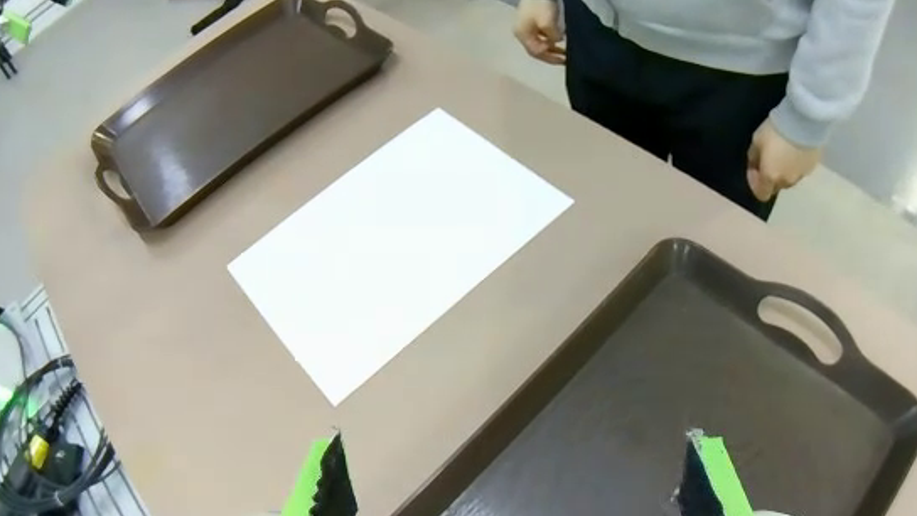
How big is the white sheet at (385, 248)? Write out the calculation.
Real size ≈ 29.4 cm
Edges: (280, 336), (502, 152)
Size in the image = √((502 - 280)² + (336 - 152)²) = 288 px
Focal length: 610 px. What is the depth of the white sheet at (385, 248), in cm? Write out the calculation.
Distance = focal length × real size / size in the image = 610 × 29.4 / 288 = 62.3 cm
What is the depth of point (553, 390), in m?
0.477
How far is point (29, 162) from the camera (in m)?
2.081
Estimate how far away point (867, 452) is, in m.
0.421
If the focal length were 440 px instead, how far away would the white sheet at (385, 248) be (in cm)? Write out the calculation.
Distance = focal length × real size / size in the image = 440 × 29.4 / 288 = 44.9 cm
